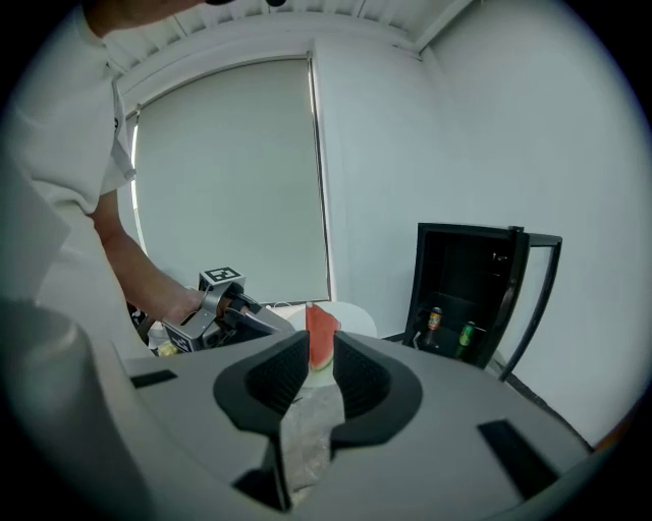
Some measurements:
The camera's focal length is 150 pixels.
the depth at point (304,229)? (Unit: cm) 105.7 centimetres
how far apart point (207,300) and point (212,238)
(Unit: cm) 105.8 centimetres
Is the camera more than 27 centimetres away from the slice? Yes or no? No
